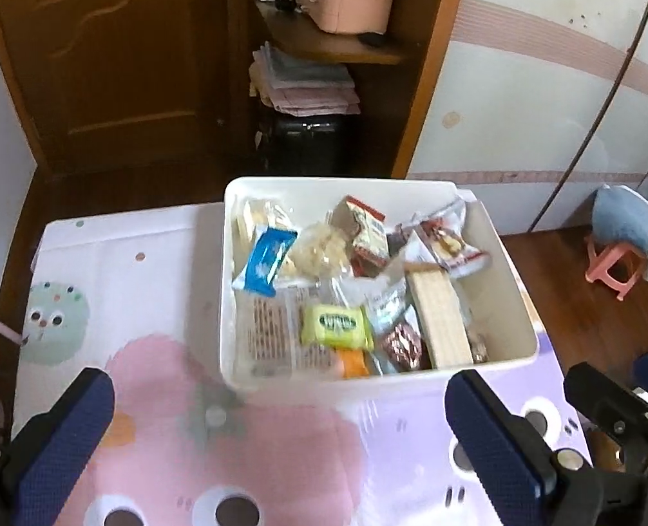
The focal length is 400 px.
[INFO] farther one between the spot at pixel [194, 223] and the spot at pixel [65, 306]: The spot at pixel [194, 223].
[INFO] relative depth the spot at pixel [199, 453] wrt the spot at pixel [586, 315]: -106.0 centimetres.
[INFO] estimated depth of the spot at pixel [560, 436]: 39.5 centimetres.
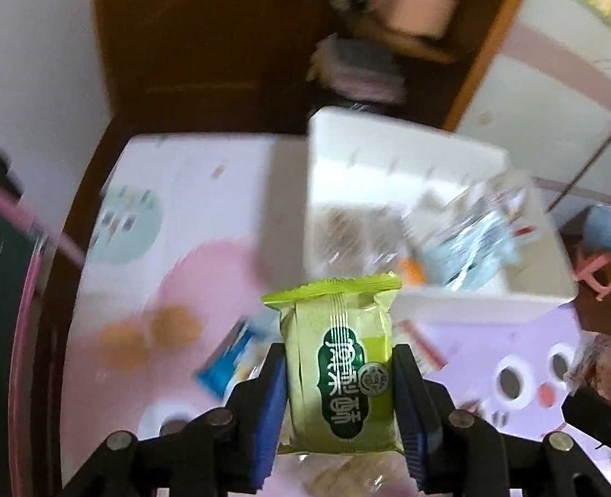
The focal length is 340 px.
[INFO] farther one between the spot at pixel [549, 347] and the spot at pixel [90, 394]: The spot at pixel [549, 347].
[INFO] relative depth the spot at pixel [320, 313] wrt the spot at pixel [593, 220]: -109.7 centimetres.
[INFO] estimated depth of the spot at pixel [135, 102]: 134.9 centimetres.
